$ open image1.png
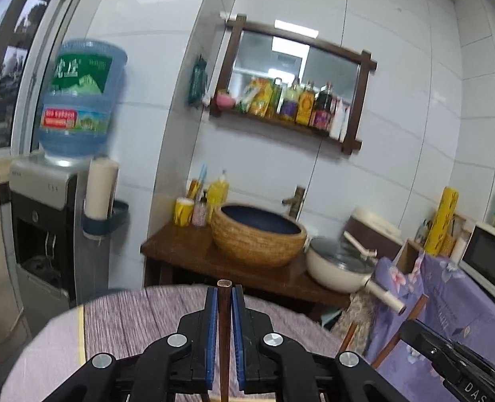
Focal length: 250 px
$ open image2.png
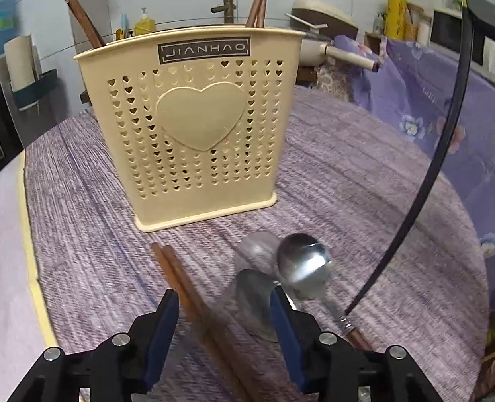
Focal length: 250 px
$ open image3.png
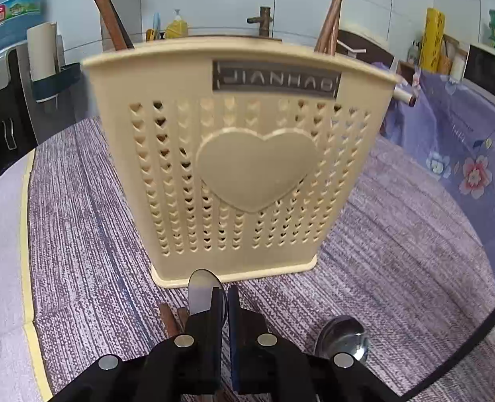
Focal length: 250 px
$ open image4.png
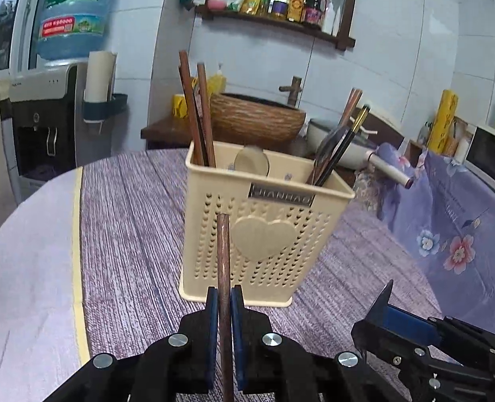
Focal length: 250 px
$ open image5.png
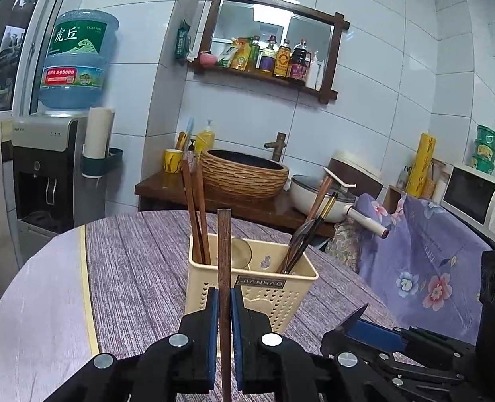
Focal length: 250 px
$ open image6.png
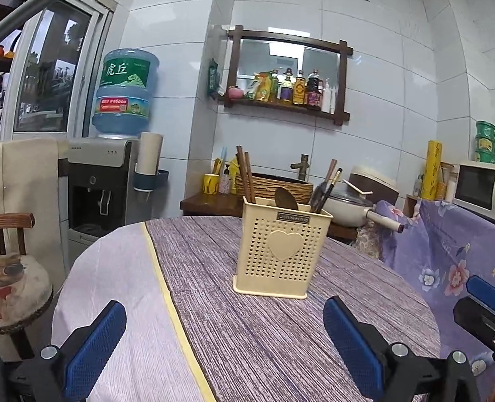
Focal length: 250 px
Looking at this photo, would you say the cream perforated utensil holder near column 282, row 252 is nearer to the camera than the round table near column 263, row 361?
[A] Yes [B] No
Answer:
B
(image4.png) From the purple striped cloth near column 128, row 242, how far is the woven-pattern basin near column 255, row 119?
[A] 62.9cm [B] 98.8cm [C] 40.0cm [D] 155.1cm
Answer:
A
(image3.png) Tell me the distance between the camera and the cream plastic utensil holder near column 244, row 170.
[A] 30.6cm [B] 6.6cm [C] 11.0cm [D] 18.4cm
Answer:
C
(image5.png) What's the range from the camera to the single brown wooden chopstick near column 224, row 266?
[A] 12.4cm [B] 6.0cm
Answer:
A
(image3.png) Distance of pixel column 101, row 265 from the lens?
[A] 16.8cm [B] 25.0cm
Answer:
A
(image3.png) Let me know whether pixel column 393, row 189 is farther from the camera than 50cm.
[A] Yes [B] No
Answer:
B
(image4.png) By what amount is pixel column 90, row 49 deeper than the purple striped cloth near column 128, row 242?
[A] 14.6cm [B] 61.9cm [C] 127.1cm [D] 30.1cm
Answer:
D
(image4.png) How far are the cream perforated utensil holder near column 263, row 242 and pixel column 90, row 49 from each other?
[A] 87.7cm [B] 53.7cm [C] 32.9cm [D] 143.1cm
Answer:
A
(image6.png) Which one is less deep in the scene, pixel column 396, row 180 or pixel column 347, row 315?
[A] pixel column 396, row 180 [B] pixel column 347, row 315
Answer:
B
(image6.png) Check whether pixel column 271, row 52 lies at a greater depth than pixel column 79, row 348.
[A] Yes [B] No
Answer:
A
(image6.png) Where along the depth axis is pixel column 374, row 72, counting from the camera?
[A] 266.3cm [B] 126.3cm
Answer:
B
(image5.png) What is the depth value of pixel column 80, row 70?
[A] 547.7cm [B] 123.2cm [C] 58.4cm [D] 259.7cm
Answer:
C
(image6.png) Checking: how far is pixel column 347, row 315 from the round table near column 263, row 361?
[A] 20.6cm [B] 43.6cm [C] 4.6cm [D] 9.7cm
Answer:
A
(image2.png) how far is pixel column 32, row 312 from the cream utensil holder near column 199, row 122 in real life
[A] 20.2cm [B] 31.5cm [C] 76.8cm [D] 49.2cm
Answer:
A
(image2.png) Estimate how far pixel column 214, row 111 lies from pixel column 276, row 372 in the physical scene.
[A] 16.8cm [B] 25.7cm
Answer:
A
